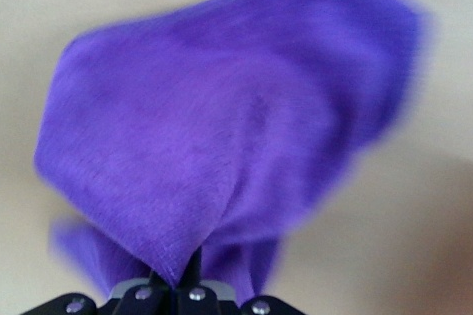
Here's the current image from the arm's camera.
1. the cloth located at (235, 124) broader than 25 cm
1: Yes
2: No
2: No
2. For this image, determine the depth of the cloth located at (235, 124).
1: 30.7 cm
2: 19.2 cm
2: 19.2 cm
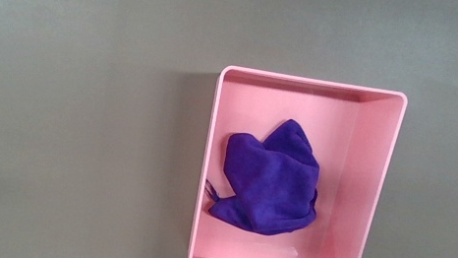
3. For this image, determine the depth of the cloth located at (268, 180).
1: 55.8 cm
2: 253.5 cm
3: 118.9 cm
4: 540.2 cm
1: 55.8 cm
